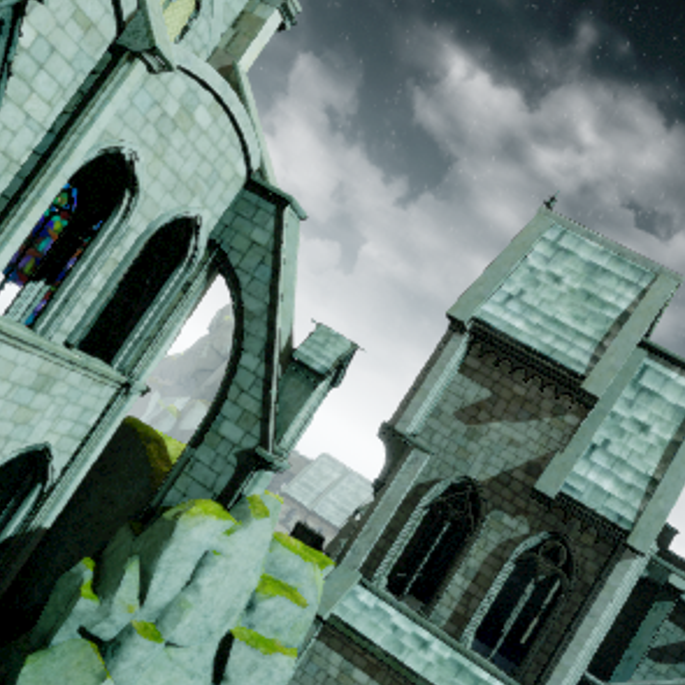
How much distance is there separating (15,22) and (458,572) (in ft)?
58.3

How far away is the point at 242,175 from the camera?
824 inches

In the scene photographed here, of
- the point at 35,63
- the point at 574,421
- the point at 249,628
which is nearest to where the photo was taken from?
the point at 35,63

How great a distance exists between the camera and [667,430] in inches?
870

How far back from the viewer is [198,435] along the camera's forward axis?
1936 cm

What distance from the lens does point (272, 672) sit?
708 inches

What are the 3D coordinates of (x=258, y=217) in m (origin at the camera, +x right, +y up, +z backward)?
(-2.04, 3.21, -20.72)

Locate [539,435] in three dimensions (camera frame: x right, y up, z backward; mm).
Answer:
(6133, -2898, -22043)

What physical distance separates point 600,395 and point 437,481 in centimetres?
562

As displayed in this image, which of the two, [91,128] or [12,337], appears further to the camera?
[12,337]

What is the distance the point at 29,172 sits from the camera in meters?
15.6

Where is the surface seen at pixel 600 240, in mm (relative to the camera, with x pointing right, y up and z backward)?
(9031, 3490, -25183)

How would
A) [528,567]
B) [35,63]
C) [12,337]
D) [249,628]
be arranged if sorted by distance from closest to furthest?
[35,63]
[12,337]
[249,628]
[528,567]

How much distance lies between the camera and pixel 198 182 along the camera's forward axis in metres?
19.7

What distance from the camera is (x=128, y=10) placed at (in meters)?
15.8

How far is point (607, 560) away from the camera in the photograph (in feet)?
66.3

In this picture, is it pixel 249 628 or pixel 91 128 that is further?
pixel 249 628

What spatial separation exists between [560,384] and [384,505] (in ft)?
21.7

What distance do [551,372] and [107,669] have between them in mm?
14260

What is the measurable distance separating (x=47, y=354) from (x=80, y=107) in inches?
215

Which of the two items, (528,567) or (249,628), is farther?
(528,567)

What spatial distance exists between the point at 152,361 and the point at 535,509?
1158cm

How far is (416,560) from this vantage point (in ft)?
94.1
